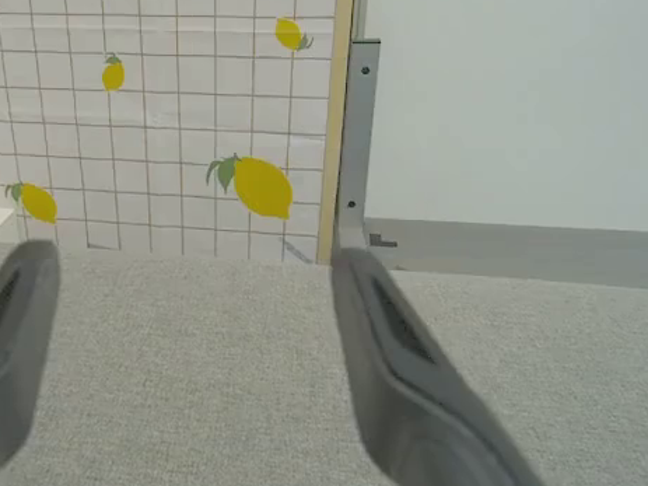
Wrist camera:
What's the spatial distance between the spot at (x=240, y=426) and the spot at (x=256, y=69)? Give it in cm. Just the number.
Answer:
64.7
What's the spatial distance between the spot at (x=17, y=388) and the spot at (x=297, y=418)? Give it in cm. Just the number.
Answer:
24.8
What's the spatial distance between the spot at (x=535, y=163) and the spot at (x=294, y=143)? Give it in cm. Just the number.
Answer:
38.5
Between the spot at (x=17, y=388) and the spot at (x=297, y=418), which is nearer the lens?
Answer:
spot at (x=17, y=388)
Tell me which of the spot at (x=521, y=255) and the spot at (x=256, y=69) is more distant from the lens.
Answer:
spot at (x=521, y=255)
